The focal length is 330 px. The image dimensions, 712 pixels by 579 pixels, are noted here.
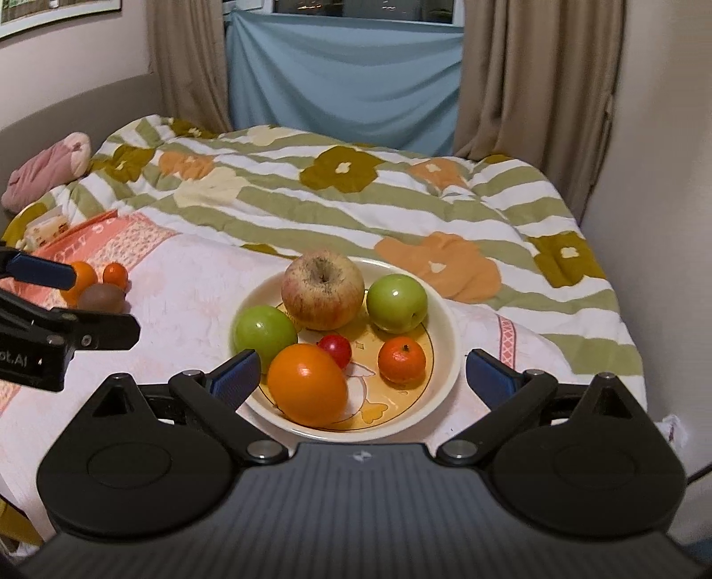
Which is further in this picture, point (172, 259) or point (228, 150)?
point (228, 150)

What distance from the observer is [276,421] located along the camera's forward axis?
0.202m

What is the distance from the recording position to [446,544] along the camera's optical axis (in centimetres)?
3.4

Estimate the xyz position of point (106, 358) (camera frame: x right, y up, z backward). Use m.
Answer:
(-0.256, -0.083, -0.256)

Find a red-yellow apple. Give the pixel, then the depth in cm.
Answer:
(323,288), 26.8 cm

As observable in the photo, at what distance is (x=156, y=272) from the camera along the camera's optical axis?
36.3 centimetres

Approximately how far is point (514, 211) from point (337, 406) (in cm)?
90.2

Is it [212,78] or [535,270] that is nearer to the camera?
[535,270]

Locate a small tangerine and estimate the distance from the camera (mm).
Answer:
[401, 360], 252 mm

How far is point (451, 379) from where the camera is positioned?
0.779 feet

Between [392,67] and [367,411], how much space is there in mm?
1432

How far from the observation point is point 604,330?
49.6cm

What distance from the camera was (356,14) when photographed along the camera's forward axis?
3.750ft

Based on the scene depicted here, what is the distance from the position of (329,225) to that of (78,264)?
58.0 cm

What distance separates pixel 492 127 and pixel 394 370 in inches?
42.33

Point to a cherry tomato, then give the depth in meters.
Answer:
(335, 350), 0.241 meters

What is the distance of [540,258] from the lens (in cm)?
72.9

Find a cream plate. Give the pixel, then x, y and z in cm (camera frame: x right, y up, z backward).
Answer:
(447, 330), at (7.7, -4.8, -28.4)

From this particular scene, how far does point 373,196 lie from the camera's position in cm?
85.4

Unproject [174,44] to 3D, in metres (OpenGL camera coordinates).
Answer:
(-0.923, 1.148, -1.156)

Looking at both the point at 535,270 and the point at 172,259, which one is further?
the point at 535,270
